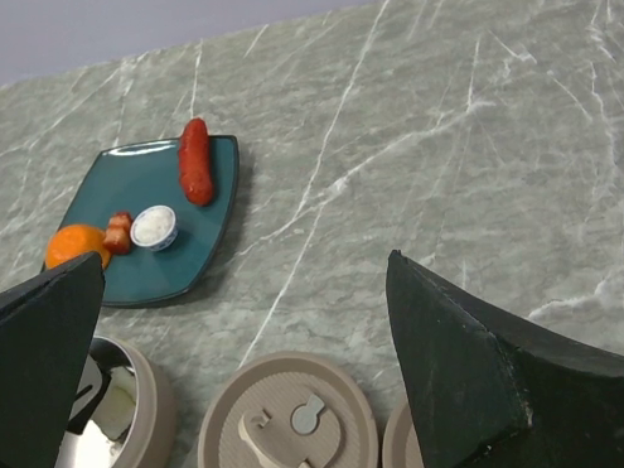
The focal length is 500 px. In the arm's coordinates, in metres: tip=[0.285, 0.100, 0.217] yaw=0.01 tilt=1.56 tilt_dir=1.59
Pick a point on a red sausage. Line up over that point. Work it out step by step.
Red sausage: at (194, 143)
Going straight down, the gripper lands at: (370, 429)
Gap right in the image ≈ -0.125 m
Gap up in the image ≈ 0.258 m
Image right, in the arm's axes = (cos(yaw), sin(yaw)) = (cos(0.01), sin(0.01)) = (1.000, 0.010)
Image up, in the arm's axes = (-sin(yaw), cos(yaw)) = (-0.010, 1.000)
Move = gap right × image right + gap up × image up = -0.125 × (1.000, 0.010) + 0.258 × (-0.010, 1.000) = (-0.128, 0.257) m
Goal = tip + move = (0.285, 0.100) + (-0.128, 0.257) = (0.157, 0.357) m
Distance to move = √((-0.128)² + 0.257²) = 0.287 m
Lined up to begin with (within 0.02 m)? 0.287 ≥ 0.02, so no
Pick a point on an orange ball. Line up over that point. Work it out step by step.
Orange ball: at (75, 239)
Going straight down, the gripper lands at: (370, 429)
Gap right in the image ≈ -0.237 m
Gap up in the image ≈ 0.175 m
Image right, in the arm's axes = (cos(yaw), sin(yaw)) = (cos(0.01), sin(0.01)) = (1.000, 0.010)
Image up, in the arm's axes = (-sin(yaw), cos(yaw)) = (-0.010, 1.000)
Move = gap right × image right + gap up × image up = -0.237 × (1.000, 0.010) + 0.175 × (-0.010, 1.000) = (-0.239, 0.173) m
Goal = tip + move = (0.285, 0.100) + (-0.239, 0.173) = (0.046, 0.273) m
Distance to move = √((-0.239)² + 0.173²) = 0.295 m
Lined up to begin with (within 0.02 m)? 0.295 ≥ 0.02, so no
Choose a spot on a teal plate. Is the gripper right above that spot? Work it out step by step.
Teal plate: at (132, 178)
Going straight down, the gripper lands at: (370, 429)
Gap right in the image ≈ -0.209 m
Gap up in the image ≈ 0.260 m
Image right, in the arm's axes = (cos(yaw), sin(yaw)) = (cos(0.01), sin(0.01)) = (1.000, 0.010)
Image up, in the arm's axes = (-sin(yaw), cos(yaw)) = (-0.010, 1.000)
Move = gap right × image right + gap up × image up = -0.209 × (1.000, 0.010) + 0.260 × (-0.010, 1.000) = (-0.212, 0.258) m
Goal = tip + move = (0.285, 0.100) + (-0.212, 0.258) = (0.073, 0.358) m
Distance to move = √((-0.212)² + 0.258²) = 0.334 m
Lined up (within 0.02 m)? 0.334 ≥ 0.02, so no
